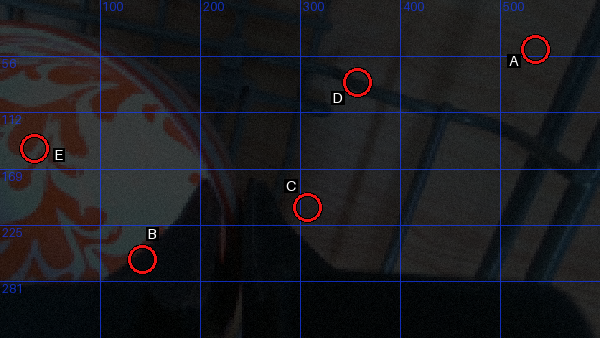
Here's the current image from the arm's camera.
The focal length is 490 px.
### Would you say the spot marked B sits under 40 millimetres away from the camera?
No

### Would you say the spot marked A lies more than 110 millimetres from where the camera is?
Yes

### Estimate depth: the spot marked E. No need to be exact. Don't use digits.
One hundred fifty millimetres

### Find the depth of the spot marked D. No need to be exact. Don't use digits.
One hundred ninety-one millimetres

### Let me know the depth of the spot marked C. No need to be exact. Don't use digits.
Two hundred thirteen millimetres

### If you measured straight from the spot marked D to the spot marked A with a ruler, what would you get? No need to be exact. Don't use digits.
Sixty-eight millimetres

